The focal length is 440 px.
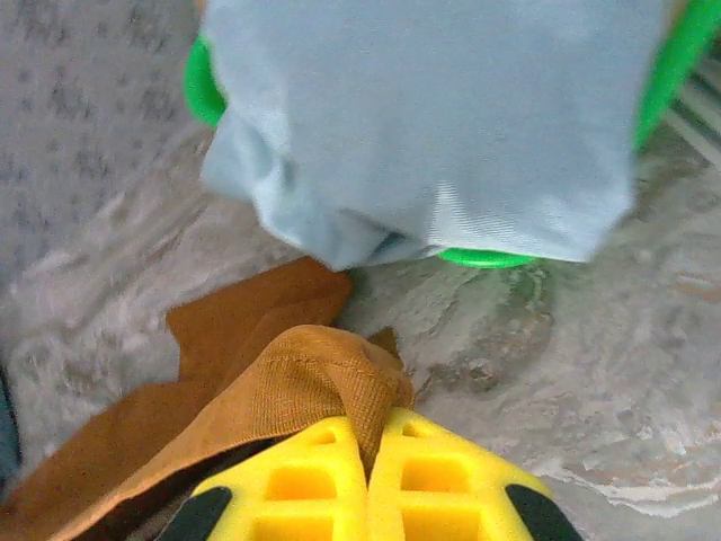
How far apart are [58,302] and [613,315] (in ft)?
2.00

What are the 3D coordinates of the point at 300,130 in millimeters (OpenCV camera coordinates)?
(-35, -80, 249)

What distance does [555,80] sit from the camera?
0.22 metres

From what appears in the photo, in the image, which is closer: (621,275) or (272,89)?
(272,89)

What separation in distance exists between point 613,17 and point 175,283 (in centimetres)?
44.0

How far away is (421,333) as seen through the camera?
352 millimetres

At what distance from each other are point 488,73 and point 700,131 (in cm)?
19.0

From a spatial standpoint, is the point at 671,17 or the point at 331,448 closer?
the point at 331,448

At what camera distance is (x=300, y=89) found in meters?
0.26

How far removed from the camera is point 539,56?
0.22 m

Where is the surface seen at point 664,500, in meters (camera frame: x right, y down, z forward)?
(0.184, 0.140, 0.265)

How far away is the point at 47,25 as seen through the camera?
400 mm

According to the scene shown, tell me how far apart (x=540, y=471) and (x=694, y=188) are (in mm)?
221

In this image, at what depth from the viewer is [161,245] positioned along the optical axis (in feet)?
1.64

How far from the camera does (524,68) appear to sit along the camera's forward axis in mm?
224

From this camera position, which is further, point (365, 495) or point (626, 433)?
point (626, 433)

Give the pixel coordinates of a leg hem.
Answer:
(327, 361)

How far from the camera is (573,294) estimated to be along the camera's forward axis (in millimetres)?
313
